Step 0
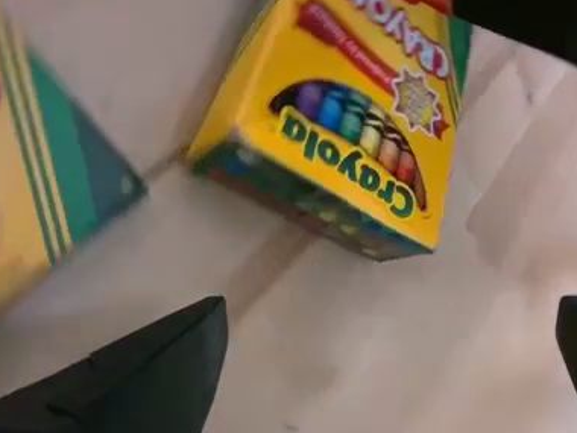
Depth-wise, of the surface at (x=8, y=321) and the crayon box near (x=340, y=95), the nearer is the surface at (x=8, y=321).
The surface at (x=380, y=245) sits 0.151 meters from the camera.
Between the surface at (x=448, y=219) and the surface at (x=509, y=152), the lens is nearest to the surface at (x=448, y=219).
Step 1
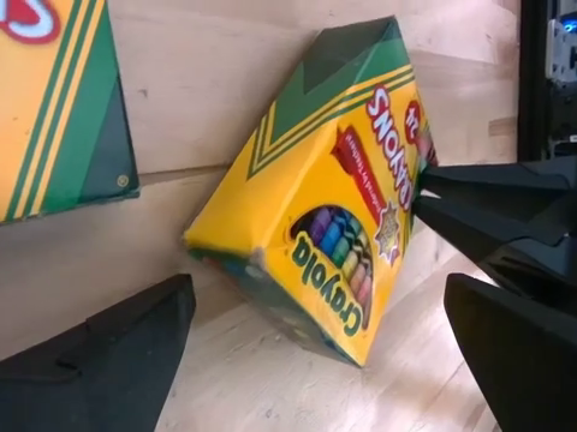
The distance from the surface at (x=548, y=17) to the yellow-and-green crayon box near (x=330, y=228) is 0.362 meters.
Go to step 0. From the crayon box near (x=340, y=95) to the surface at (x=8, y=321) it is 0.096 meters.
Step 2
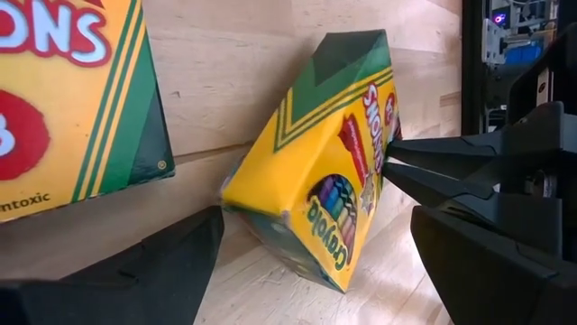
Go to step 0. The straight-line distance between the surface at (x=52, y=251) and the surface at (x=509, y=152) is 0.199 meters.
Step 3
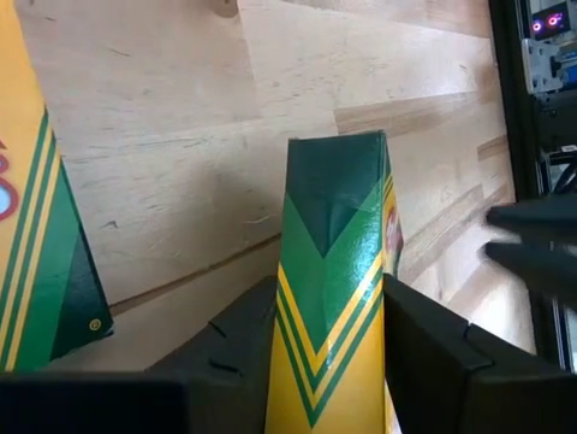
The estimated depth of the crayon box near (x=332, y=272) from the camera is 0.089 meters.
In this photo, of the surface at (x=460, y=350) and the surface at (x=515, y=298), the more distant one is the surface at (x=515, y=298).
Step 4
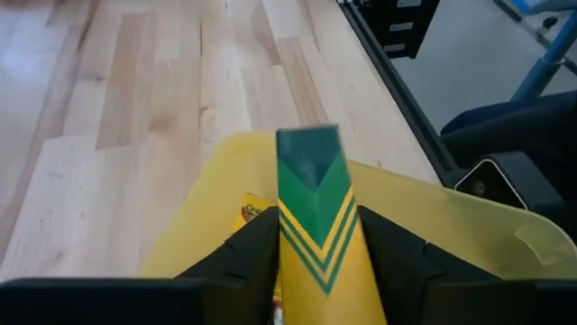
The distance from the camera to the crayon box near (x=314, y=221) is 0.084 meters.
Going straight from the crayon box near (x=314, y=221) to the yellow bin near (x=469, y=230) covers 0.136 meters.
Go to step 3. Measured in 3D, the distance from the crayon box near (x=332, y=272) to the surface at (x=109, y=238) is 0.057 meters.
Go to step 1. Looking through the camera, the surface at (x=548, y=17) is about 0.340 meters away.
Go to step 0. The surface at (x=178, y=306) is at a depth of 0.131 meters.
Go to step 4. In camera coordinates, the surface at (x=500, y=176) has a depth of 0.174 meters.
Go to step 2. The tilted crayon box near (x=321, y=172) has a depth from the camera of 0.100 meters.
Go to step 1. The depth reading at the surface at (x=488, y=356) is 0.087 meters.
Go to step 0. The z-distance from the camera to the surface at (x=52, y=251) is 0.109 meters.
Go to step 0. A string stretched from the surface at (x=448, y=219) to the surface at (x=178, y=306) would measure 0.115 meters.
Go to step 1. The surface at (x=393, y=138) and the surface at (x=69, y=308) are 0.109 meters apart.
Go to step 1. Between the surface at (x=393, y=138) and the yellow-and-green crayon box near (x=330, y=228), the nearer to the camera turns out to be the yellow-and-green crayon box near (x=330, y=228).
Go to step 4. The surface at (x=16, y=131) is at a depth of 0.255 meters.
